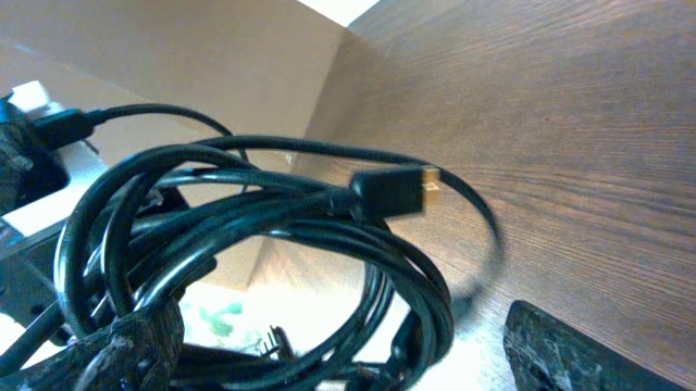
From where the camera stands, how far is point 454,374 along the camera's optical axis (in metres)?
0.297

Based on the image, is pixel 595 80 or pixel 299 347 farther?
pixel 299 347

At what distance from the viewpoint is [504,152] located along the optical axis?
332 mm

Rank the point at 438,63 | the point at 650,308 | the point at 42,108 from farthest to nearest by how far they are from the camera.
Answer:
1. the point at 438,63
2. the point at 650,308
3. the point at 42,108

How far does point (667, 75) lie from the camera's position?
9.08 inches

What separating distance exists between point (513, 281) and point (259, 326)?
0.659 metres

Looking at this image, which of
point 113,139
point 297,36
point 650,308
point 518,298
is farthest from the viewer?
point 297,36

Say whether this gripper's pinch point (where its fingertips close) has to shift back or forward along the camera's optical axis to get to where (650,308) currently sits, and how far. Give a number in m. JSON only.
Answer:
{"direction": "forward", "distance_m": 0.102}

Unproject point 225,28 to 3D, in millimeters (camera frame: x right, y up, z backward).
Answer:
(-311, 431, -914)

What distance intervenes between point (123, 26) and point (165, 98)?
0.183 meters

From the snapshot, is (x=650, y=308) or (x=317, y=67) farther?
(x=317, y=67)

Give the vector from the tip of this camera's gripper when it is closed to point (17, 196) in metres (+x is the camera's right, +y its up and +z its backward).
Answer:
(-0.166, 0.034, -0.083)

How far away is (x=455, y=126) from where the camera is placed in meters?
0.412

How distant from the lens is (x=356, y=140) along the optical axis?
66.8 cm

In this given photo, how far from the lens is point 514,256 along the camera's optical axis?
0.285 m

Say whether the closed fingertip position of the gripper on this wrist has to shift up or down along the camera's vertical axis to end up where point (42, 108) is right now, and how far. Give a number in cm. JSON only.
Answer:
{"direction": "up", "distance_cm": 7.6}

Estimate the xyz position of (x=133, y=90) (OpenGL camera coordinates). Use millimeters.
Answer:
(-517, 252, -855)

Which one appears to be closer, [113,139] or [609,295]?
[609,295]

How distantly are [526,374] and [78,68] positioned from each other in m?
1.036

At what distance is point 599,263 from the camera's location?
0.227 m

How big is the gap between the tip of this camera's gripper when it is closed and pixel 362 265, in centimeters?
40.2

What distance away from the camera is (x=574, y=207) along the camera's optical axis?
0.254 meters

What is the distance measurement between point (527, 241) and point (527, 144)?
89 mm

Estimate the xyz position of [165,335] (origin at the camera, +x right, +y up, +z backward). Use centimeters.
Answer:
(-4.4, -3.5, -8.6)

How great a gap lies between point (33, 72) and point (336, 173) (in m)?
0.721

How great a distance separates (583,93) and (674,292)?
0.161 metres

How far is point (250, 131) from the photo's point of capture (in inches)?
38.20
